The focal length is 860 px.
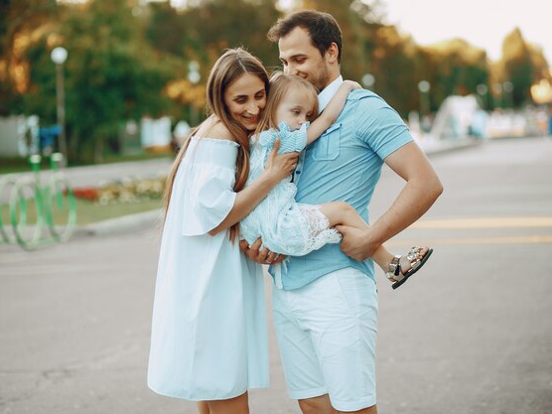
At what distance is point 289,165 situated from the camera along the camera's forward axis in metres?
2.96

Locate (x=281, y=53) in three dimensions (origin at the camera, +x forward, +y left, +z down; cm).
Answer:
(316, -2, -57)

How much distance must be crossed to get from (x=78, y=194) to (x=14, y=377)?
13.6 m

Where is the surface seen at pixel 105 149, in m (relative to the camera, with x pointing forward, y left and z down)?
(56.38, 11.19, -3.78)

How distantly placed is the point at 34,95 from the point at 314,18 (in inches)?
1537

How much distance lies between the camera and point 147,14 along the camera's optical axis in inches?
2696

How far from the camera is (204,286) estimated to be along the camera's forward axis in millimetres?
3035

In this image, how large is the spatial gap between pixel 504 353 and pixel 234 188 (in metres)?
3.52

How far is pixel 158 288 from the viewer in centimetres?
321

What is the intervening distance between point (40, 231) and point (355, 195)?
11.0 m

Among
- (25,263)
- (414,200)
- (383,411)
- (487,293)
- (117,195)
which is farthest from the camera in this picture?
(117,195)

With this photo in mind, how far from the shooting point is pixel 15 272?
10.2 metres

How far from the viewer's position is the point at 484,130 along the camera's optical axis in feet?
197

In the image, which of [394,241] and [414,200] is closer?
[414,200]

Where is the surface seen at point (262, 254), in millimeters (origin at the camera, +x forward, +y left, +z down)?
(3021, 47, 168)

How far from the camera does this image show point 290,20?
3.08 meters

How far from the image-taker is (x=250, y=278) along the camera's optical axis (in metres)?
3.18

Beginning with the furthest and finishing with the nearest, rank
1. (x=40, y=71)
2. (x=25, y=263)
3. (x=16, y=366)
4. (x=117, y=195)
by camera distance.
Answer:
(x=40, y=71) > (x=117, y=195) > (x=25, y=263) > (x=16, y=366)

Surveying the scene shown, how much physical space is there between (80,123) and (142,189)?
23341 millimetres

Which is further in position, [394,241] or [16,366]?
[394,241]

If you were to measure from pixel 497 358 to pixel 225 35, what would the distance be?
52.2 metres

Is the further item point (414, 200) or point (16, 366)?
point (16, 366)

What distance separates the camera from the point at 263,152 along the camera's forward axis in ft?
9.99
